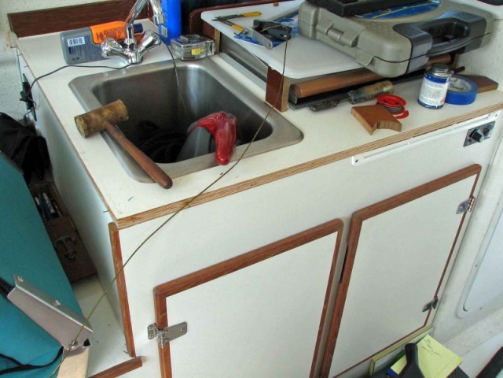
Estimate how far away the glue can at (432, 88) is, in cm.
108.5
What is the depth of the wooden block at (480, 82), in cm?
120.4
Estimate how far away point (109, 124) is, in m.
0.926
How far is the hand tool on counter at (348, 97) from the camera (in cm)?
111.4
